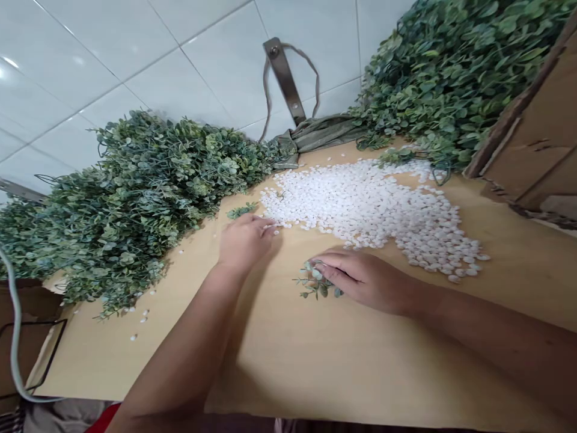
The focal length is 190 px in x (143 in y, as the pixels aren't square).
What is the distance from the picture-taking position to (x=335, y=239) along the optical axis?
303 millimetres

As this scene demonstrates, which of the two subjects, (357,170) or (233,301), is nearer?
(233,301)

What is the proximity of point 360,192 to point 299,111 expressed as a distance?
0.32 meters

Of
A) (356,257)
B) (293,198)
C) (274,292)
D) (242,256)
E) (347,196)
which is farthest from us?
(293,198)

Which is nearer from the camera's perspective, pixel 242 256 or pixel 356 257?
pixel 356 257

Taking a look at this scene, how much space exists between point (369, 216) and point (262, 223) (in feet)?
0.54

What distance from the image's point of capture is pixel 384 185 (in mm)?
343

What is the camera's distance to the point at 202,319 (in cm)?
19.9

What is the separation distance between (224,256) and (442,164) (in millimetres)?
369

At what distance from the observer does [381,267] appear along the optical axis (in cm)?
20.4

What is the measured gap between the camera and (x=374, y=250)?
0.27m

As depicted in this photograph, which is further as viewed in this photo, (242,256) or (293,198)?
(293,198)

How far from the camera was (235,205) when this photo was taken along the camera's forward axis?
459 mm

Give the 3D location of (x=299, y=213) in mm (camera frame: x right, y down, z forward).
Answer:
(18, -7, 356)

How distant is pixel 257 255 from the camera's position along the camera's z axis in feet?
0.86

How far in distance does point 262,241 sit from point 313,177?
22.4 centimetres

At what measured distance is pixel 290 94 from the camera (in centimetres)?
42.3

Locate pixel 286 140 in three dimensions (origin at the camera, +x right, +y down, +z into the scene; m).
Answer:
(-0.009, -0.250, 0.469)

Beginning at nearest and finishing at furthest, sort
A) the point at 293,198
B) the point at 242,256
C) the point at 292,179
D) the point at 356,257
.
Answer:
the point at 356,257, the point at 242,256, the point at 293,198, the point at 292,179

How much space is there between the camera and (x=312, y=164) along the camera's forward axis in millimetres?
458

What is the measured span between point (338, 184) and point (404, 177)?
0.10m

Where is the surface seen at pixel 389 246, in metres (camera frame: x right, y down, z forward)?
(0.135, 0.054, 0.272)

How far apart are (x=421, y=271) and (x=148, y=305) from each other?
0.49m
